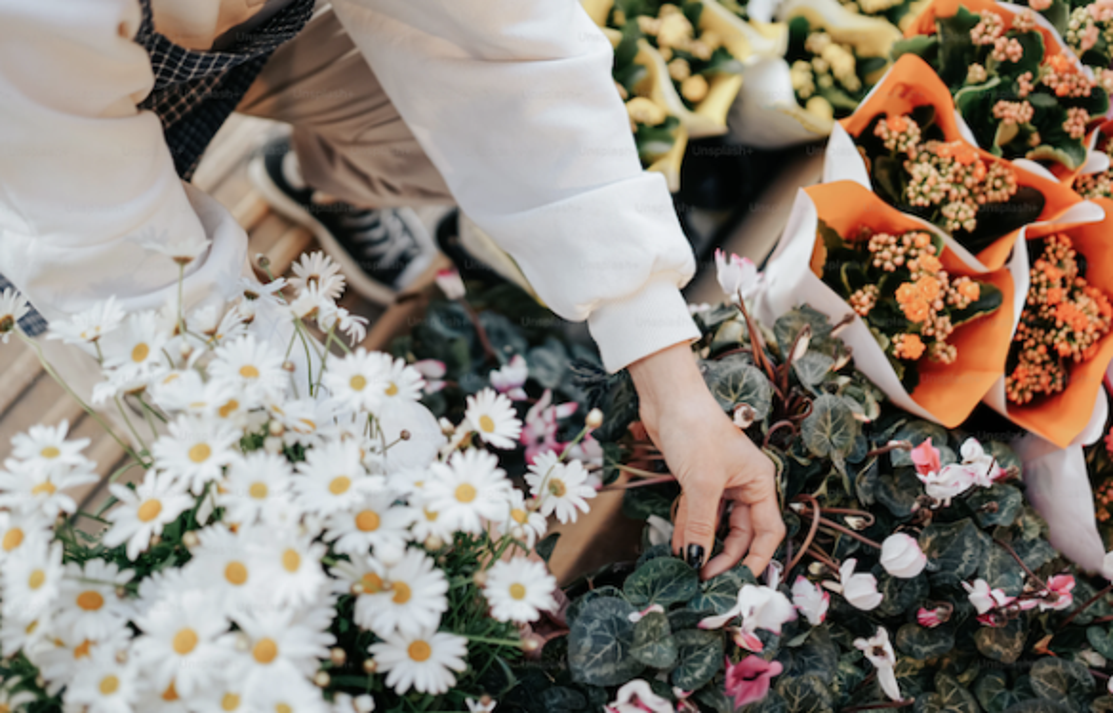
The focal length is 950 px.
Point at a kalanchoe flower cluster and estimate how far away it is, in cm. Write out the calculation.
Pixel: (1054, 325)
Edges: (1030, 401), (1070, 239)
Size in the image = √((1070 - 1030)² + (401 - 239)²) = 167 px
Real size ≈ 12.6 cm
Distance from the camera = focal length × real size / size in the image = 950 × 12.6 / 167 = 71.7 cm
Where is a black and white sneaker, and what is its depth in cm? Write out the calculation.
Pixel: (347, 227)
Edges: (252, 161), (418, 275)
Size in the image = √((418 - 252)² + (275 - 161)²) = 201 px
Real size ≈ 22.0 cm
Distance from the camera = focal length × real size / size in the image = 950 × 22.0 / 201 = 104.0 cm
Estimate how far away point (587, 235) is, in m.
0.610
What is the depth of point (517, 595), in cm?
46.2
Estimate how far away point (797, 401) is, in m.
0.679
